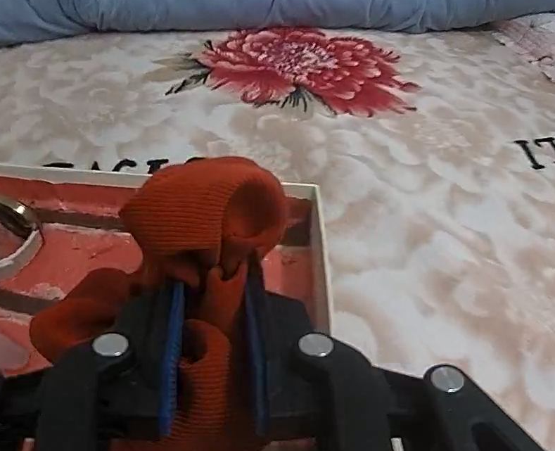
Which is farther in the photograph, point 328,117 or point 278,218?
point 328,117

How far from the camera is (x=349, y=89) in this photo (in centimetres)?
46.9

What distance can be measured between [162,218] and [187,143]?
296 millimetres

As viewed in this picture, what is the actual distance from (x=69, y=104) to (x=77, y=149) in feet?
0.334

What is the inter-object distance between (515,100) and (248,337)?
53.6 cm

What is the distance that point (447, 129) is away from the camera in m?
0.421

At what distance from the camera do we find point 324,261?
0.255 m

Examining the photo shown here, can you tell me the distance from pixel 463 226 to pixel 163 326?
0.937 feet

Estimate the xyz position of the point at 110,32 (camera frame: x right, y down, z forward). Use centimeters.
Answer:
(-25.3, -29.2, 58.2)

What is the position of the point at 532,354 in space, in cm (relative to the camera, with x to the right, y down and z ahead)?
(16.3, 8.8, 23.5)

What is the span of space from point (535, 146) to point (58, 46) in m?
0.655

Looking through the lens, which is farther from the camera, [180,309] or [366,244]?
[366,244]

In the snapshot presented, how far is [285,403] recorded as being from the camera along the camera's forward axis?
0.071m

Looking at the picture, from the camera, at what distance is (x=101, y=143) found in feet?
1.213

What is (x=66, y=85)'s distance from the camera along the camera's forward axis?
460 millimetres

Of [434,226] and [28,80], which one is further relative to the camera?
[28,80]

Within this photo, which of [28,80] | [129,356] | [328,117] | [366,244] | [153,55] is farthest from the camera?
[153,55]

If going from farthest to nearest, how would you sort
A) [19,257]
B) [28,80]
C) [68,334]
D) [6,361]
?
[28,80] > [19,257] > [6,361] > [68,334]

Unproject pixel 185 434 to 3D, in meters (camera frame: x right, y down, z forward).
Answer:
(-0.019, 0.049, 0.090)

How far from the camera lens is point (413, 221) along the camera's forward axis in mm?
309

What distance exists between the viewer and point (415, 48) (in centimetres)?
59.2

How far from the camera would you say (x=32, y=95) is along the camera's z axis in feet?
1.443

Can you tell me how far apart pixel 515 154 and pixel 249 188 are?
0.384 meters
